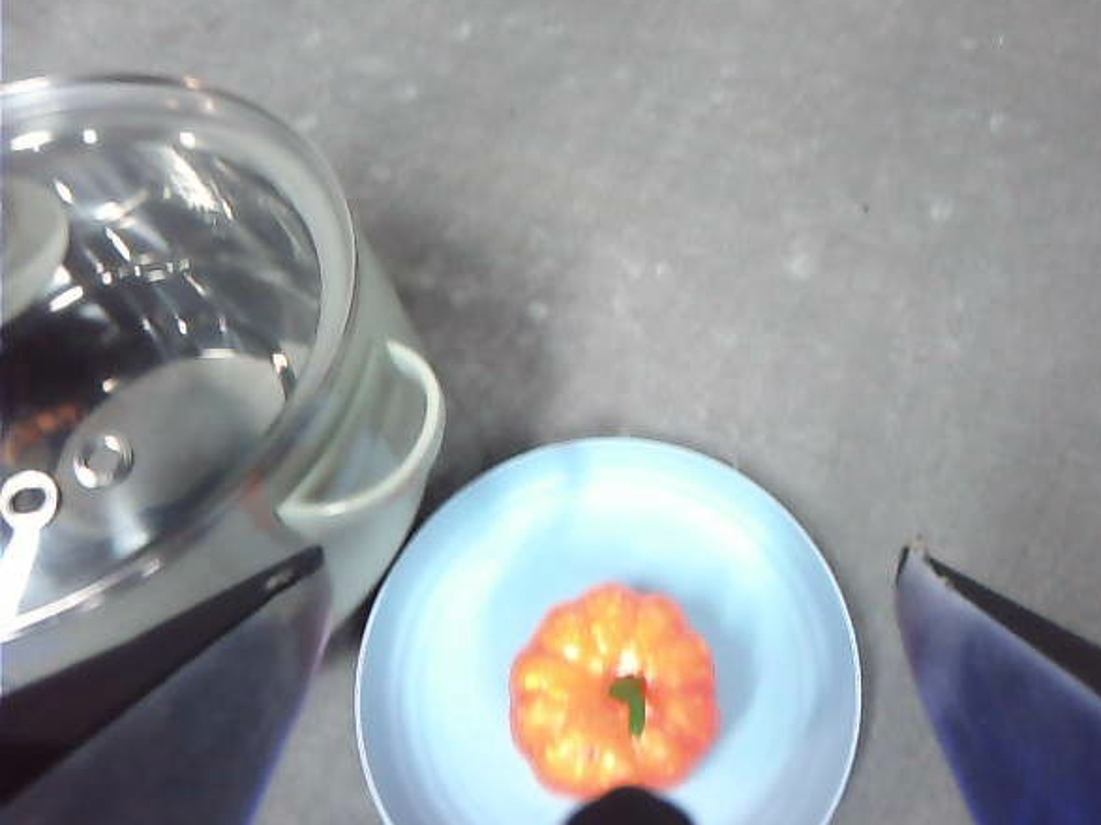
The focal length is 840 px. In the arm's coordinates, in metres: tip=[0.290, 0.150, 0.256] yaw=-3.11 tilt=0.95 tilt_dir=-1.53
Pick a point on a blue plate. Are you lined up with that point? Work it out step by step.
Blue plate: at (576, 516)
Spot straight below the gripper: (613, 781)
Error right in the image ≈ -0.018 m
Error up in the image ≈ 0.119 m
Image right, in the arm's axes = (cos(yaw), sin(yaw)) = (cos(-3.11), sin(-3.11)) = (-1.000, -0.032)
Image up, in the arm's axes = (-sin(yaw), cos(yaw)) = (0.032, -1.000)
Move = error right × image right + error up × image up = -0.018 × (-1.000, -0.032) + 0.119 × (0.032, -1.000) = (0.022, -0.118) m
New position = tip + move = (0.290, 0.150) + (0.022, -0.118) = (0.312, 0.032) m
Length of the move = √(0.022² + (-0.118)²) = 0.120 m
Lined up (within 0.02 m)? 0.120 ≥ 0.02, so no
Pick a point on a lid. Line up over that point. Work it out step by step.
Lid: at (177, 240)
Spot straight below the gripper: (613, 781)
Error right in the image ≈ -0.187 m
Error up in the image ≈ 0.203 m
Image right, in the arm's axes = (cos(yaw), sin(yaw)) = (cos(-3.11), sin(-3.11)) = (-1.000, -0.032)
Image up, in the arm's axes = (-sin(yaw), cos(yaw)) = (0.032, -1.000)
Move = error right × image right + error up × image up = -0.187 × (-1.000, -0.032) + 0.203 × (0.032, -1.000) = (0.193, -0.197) m
New position = tip + move = (0.290, 0.150) + (0.193, -0.197) = (0.483, -0.047) m
Length of the move = √(0.193² + (-0.197)²) = 0.276 m
Lined up before the move (within 0.02 m)? 0.276 ≥ 0.02, so no
